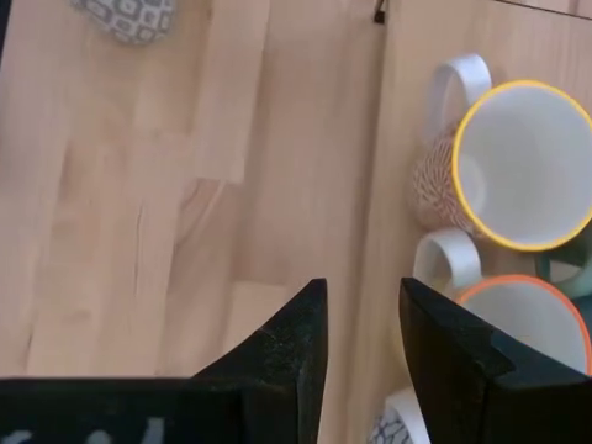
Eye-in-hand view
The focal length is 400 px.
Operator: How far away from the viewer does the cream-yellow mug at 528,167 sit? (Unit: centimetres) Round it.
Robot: about 21 cm
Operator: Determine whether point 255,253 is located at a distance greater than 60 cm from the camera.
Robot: no
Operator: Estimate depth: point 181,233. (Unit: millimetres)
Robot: about 327 mm
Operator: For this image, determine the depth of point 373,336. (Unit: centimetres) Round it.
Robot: about 28 cm
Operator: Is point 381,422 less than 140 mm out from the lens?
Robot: no
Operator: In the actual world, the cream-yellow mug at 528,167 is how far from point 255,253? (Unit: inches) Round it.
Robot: about 8 in
